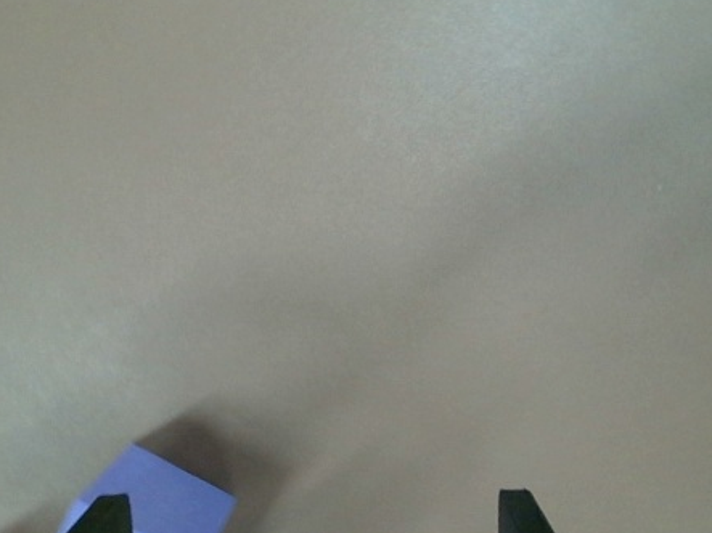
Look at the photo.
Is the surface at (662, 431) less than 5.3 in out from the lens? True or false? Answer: False.
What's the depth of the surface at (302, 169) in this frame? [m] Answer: Approximately 0.289 m.
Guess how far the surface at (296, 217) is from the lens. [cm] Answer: Approximately 29.2 cm.
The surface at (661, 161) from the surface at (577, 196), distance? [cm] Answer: Approximately 4.1 cm.
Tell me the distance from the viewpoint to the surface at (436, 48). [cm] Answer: Approximately 28.1 cm.
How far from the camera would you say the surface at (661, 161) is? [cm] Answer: Approximately 28.3 cm.
